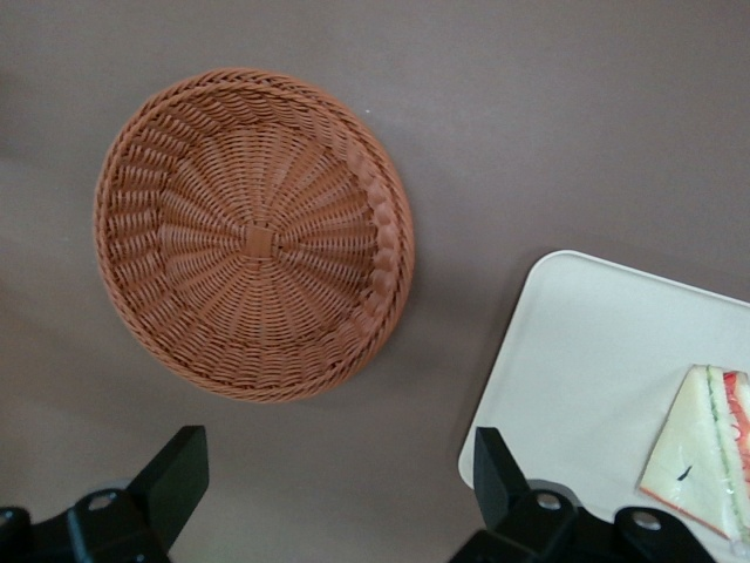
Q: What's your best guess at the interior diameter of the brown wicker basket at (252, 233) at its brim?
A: 27.4 centimeters.
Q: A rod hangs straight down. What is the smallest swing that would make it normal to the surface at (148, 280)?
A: 58°.
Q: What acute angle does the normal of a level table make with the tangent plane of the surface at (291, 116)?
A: 25°.
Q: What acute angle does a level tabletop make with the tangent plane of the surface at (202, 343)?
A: 54°.
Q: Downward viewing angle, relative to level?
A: 76°.
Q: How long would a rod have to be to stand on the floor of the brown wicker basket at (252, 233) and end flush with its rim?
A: 4.6 centimeters.
